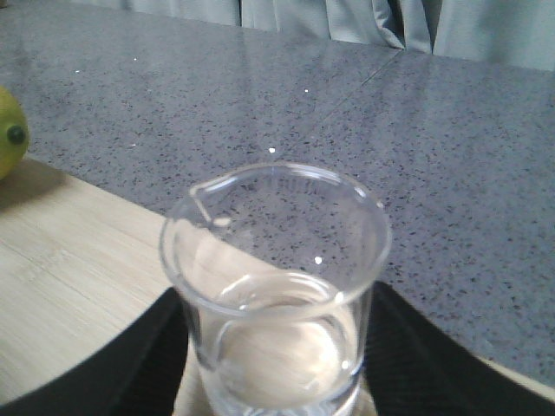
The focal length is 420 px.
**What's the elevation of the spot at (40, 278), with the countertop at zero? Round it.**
2 centimeters.

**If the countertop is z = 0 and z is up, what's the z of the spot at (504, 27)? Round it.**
3 centimeters.

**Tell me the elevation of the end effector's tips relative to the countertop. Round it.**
4 centimeters.

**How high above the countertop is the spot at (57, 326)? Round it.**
2 centimeters.

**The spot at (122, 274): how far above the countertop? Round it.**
2 centimeters.

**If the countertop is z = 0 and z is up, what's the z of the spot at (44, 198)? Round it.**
2 centimeters.

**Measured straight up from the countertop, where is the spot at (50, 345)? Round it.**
2 centimeters.

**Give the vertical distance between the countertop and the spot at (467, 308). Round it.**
0 centimeters.

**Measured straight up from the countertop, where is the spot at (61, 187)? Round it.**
2 centimeters.

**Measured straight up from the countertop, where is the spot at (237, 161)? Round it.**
0 centimeters.

